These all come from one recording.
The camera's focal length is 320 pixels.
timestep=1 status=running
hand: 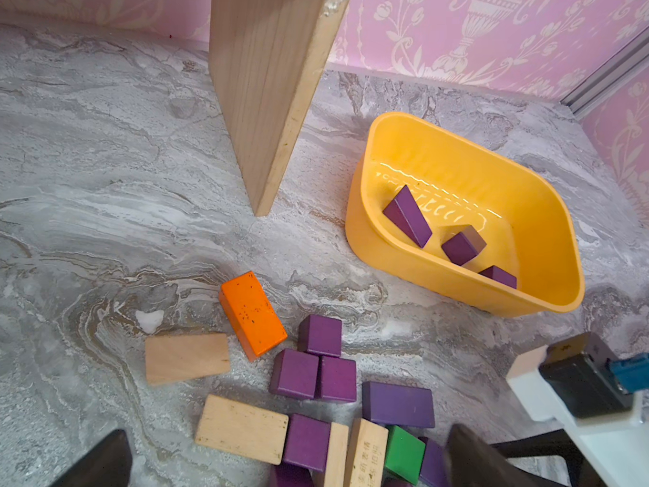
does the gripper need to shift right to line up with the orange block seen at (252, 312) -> no
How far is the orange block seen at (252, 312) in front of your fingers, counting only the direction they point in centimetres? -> It's 14.6 centimetres.
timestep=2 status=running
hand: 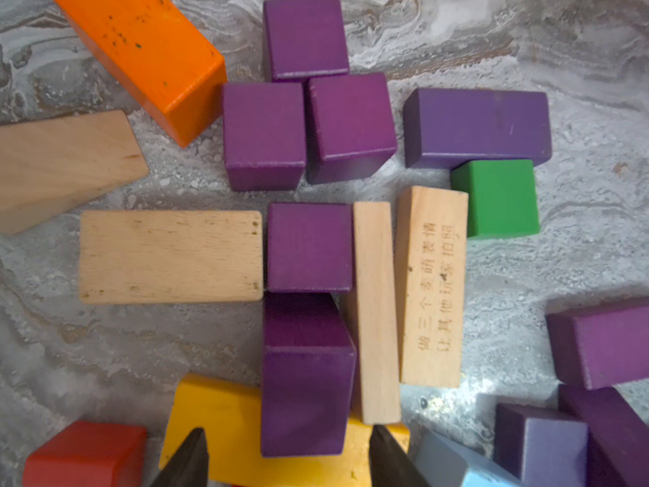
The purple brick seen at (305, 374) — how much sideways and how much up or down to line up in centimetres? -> About 0.5 centimetres right and 1.1 centimetres up.
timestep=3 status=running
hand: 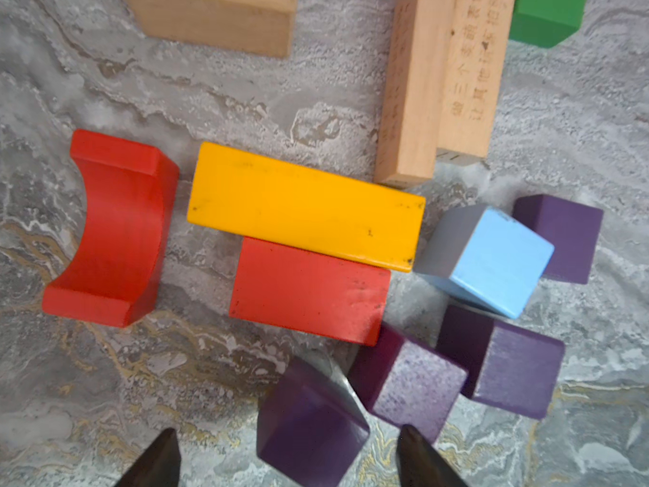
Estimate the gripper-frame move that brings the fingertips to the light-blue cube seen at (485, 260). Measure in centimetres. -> Head 7.0 centimetres right, 3.5 centimetres up and 4.0 centimetres forward.
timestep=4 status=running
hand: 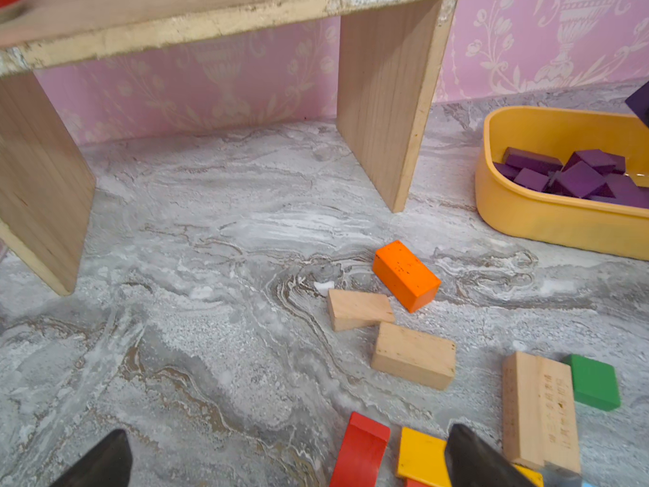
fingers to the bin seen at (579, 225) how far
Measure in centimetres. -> It measures 35.9 centimetres.
